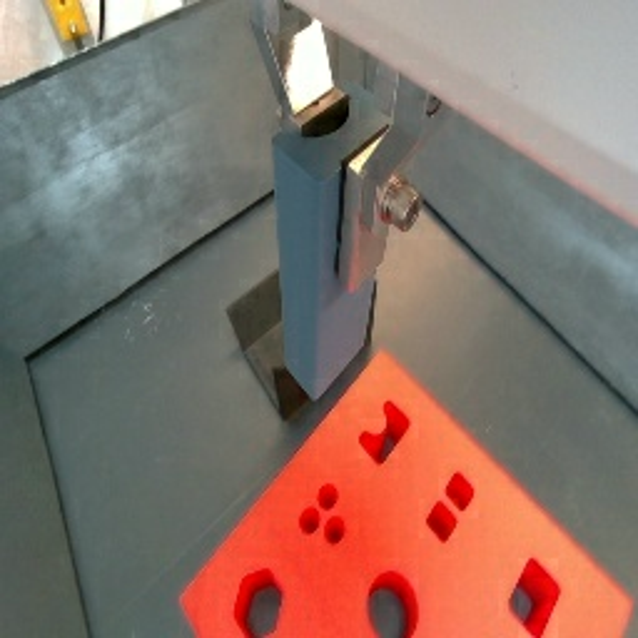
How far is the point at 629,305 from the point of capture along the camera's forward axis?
1.267ft

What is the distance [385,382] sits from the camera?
35.6 centimetres

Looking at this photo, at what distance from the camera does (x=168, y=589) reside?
1.087ft

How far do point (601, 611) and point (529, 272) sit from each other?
0.864ft

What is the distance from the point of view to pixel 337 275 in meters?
0.152

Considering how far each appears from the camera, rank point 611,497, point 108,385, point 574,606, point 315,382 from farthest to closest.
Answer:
point 108,385, point 611,497, point 574,606, point 315,382

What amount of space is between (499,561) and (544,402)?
6.37 inches

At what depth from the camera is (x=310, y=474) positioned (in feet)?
1.049

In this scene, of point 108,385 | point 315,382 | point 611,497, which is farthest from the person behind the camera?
point 108,385

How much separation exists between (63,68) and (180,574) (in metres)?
0.441

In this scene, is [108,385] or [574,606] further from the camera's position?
[108,385]

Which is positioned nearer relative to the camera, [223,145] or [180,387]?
[180,387]

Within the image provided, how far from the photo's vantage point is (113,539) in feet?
1.154

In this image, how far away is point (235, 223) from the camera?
0.533 m

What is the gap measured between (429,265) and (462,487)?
22.5cm

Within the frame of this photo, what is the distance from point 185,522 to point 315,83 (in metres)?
0.323

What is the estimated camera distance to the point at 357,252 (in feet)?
0.458

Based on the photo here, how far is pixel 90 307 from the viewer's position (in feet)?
1.509

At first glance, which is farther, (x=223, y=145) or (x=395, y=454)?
(x=223, y=145)

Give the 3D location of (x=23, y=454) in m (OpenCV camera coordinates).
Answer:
(-0.273, 0.095, 0.366)

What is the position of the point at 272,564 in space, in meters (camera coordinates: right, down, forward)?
(-0.029, 0.136, 0.291)

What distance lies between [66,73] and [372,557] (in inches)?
19.87

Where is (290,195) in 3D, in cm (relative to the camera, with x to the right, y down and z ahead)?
(-0.7, -3.3, 13.5)
